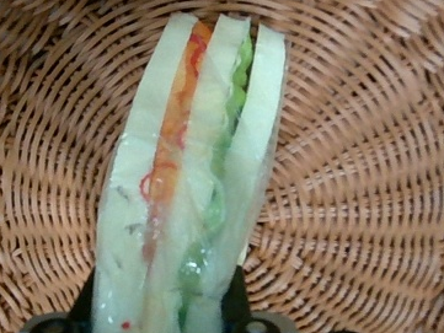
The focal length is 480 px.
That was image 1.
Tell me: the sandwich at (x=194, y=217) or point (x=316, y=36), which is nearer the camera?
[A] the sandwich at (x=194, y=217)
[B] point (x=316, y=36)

A

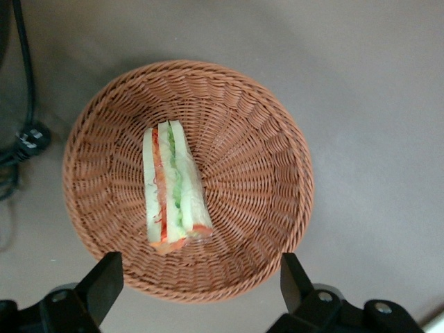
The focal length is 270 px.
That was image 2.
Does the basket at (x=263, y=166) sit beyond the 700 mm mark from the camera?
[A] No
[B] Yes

A

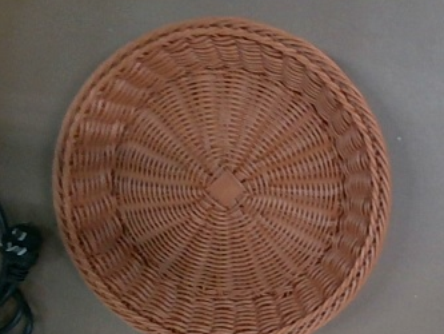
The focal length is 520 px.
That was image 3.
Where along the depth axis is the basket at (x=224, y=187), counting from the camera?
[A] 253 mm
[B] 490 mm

B

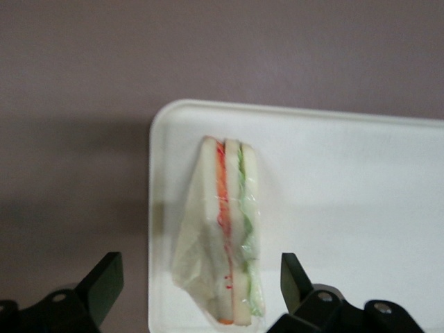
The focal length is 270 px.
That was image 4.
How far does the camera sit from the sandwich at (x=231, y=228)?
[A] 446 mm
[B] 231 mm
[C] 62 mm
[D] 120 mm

B

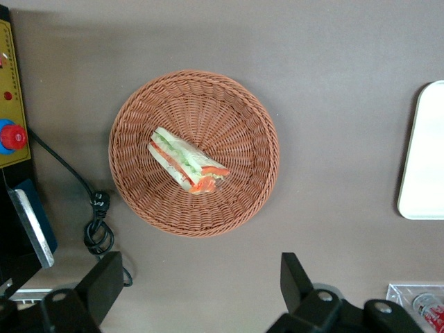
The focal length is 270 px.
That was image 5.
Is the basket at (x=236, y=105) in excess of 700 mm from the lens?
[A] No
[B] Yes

A

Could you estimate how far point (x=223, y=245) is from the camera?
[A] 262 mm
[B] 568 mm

B

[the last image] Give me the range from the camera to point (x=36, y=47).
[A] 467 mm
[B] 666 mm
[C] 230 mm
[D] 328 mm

A

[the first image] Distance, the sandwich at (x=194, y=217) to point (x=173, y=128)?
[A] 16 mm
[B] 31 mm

B

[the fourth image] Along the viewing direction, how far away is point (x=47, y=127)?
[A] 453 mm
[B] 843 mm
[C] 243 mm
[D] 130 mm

C

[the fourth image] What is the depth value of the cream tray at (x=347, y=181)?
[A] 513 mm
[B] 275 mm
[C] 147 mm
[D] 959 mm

B

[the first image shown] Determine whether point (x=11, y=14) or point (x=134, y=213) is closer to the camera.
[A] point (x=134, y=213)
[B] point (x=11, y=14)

A

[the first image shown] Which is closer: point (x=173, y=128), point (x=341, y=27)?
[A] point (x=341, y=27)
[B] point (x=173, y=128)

B

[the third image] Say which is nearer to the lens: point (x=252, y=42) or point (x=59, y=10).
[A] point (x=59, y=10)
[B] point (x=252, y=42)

B

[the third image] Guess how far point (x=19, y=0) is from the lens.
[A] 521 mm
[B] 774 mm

A

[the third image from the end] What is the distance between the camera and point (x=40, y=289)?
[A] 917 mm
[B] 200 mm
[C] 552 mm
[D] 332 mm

C

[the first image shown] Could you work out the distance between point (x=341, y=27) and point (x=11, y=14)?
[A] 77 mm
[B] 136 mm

B

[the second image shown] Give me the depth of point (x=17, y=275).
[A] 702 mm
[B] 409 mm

B

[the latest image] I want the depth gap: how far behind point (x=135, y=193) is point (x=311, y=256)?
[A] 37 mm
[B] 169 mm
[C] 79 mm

C

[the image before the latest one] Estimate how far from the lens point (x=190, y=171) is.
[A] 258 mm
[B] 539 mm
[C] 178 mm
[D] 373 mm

A

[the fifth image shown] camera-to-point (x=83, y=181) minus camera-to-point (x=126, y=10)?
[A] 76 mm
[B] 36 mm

A

